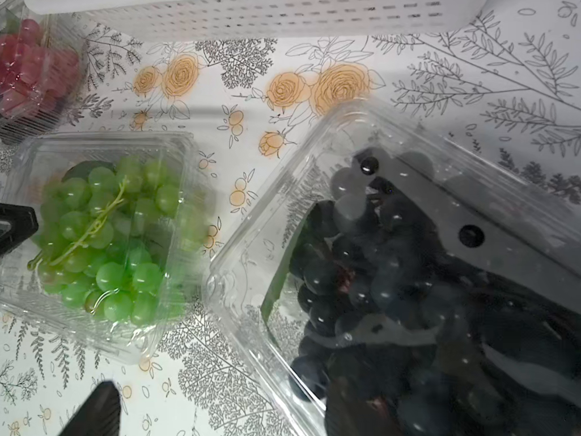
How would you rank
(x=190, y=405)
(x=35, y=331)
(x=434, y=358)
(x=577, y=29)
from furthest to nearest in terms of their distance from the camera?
1. (x=35, y=331)
2. (x=190, y=405)
3. (x=577, y=29)
4. (x=434, y=358)

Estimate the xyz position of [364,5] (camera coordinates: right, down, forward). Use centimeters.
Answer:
(3.9, -10.8, 21.0)

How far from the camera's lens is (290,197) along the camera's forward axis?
26.3 cm

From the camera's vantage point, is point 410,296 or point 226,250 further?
point 226,250

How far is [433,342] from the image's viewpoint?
15.6 centimetres

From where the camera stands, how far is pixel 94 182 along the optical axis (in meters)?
0.242

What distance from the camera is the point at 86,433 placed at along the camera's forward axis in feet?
0.236

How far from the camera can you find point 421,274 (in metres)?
0.162

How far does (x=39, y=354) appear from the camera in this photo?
0.313 metres

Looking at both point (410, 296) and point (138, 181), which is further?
point (138, 181)

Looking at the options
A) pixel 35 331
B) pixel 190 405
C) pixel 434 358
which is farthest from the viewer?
pixel 35 331

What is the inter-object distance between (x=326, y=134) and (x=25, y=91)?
0.276 metres

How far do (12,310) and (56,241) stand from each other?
0.528 ft

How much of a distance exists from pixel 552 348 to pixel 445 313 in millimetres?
30

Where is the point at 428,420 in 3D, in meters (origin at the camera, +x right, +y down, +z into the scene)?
(0.045, 0.064, 0.149)

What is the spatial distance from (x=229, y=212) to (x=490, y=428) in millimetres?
182

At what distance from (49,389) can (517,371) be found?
32.9 cm

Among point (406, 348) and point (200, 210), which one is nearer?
point (406, 348)

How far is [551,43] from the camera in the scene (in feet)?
0.757

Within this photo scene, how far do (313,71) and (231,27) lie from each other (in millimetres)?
68

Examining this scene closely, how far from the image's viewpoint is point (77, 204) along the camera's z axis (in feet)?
0.800

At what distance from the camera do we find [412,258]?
163 mm

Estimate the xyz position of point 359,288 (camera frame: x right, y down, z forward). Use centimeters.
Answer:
(2.7, 2.7, 17.2)
